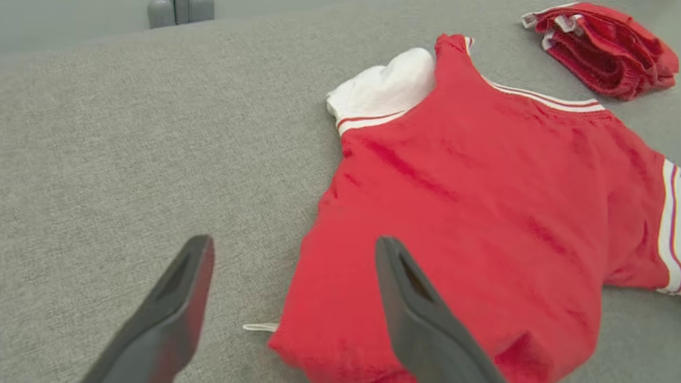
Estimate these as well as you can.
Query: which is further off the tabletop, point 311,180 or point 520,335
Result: Point 520,335.
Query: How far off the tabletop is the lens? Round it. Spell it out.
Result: Twenty-two centimetres.
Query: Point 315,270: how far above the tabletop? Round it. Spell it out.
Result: Four centimetres.
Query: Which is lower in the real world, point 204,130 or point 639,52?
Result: Point 204,130.
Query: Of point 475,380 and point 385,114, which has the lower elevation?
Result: Point 385,114.
